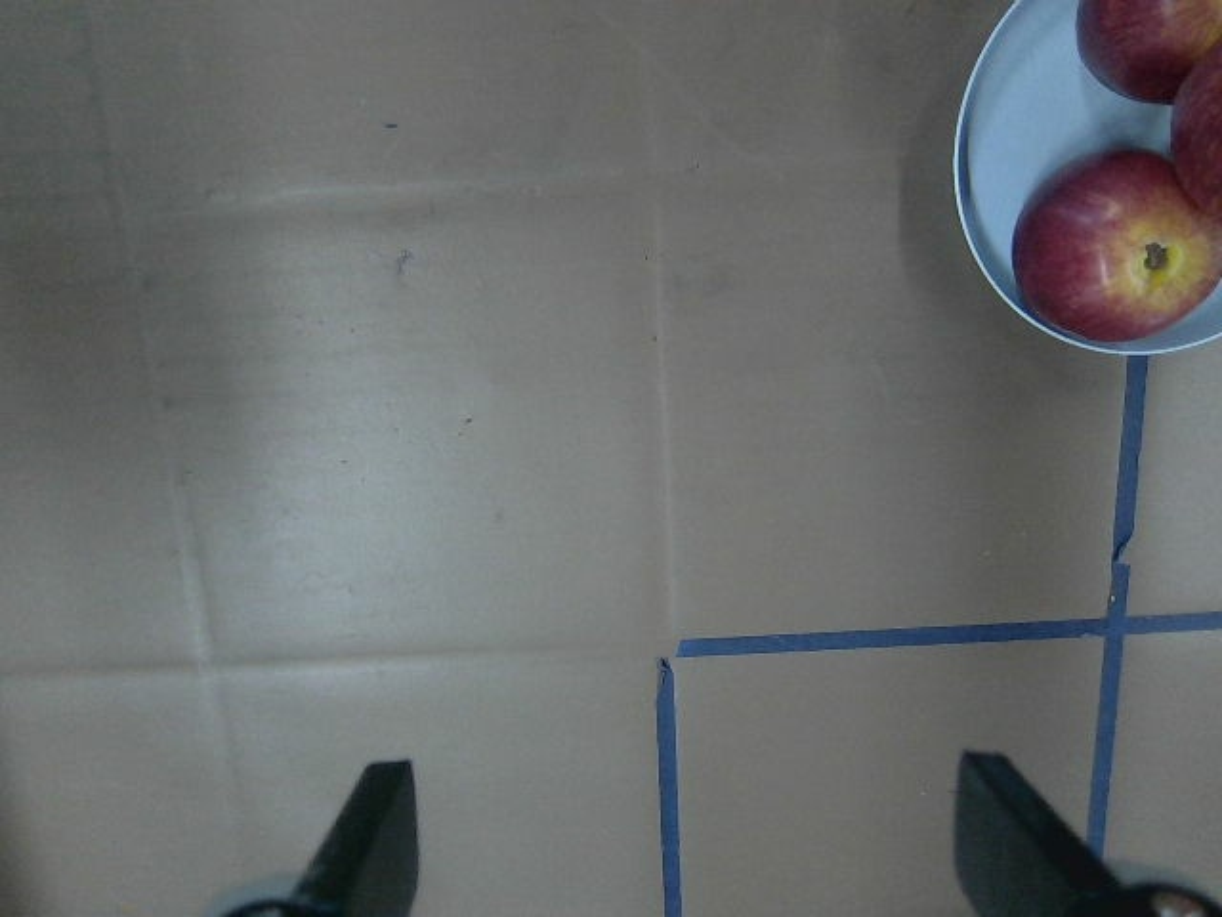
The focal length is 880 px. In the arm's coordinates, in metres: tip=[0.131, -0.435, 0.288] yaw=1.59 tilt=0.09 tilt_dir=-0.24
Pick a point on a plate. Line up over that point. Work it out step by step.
Plate: pixel (1003, 182)
Where the gripper would land: (653, 471)
Offset right in the picture ≈ 0.162 m
Offset up in the picture ≈ 0.137 m
Picture right, in the arm's axes = (cos(yaw), sin(yaw)) = (cos(1.59), sin(1.59)) = (-0.019, 1.000)
Picture up, in the arm's axes = (-sin(yaw), cos(yaw)) = (-1.000, -0.019)
Move = offset right × picture right + offset up × picture up = 0.162 × (-0.019, 1.000) + 0.137 × (-1.000, -0.019) = (-0.140, 0.159) m
Goal = tip + move = (0.131, -0.435) + (-0.140, 0.159) = (-0.009, -0.276) m
Length of the move = √((-0.140)² + 0.159²) = 0.212 m
Lined up to begin with (within 0.02 m)? 0.212 ≥ 0.02, so no
